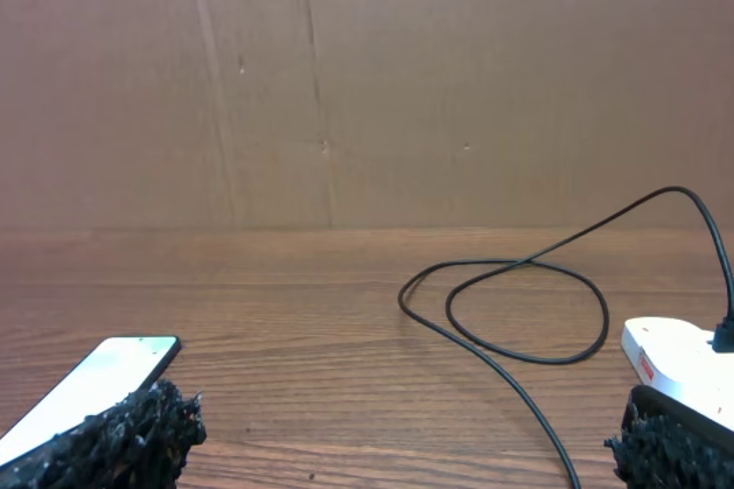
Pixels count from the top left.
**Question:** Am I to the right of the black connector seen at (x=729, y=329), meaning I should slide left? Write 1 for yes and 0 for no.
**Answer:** 0

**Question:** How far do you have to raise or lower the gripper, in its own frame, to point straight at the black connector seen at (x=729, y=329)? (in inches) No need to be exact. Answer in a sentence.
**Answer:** The TCP, moving up or down in gripper coordinates to center on the black connector seen at (x=729, y=329), needs to go 4 in down.

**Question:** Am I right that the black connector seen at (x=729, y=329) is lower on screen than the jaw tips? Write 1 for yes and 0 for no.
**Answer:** 0.

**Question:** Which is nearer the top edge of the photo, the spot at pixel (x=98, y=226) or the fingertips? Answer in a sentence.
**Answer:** The spot at pixel (x=98, y=226) is nearer the top of the photo than the fingertips.

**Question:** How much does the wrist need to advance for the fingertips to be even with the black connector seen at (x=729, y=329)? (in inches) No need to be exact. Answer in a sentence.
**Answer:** The forward distance from the fingertips along the gripper's axis to the black connector seen at (x=729, y=329) is 7 in.

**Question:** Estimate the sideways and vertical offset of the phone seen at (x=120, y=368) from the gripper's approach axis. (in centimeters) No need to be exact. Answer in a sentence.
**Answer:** To line the gripper up with the phone seen at (x=120, y=368) in its own frame, it should move 25 cm left and 18 cm down.

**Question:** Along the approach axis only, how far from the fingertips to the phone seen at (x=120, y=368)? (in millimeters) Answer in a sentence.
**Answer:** The phone seen at (x=120, y=368) lies ahead of the gripper tips, along the gripper axis, by 225 mm.

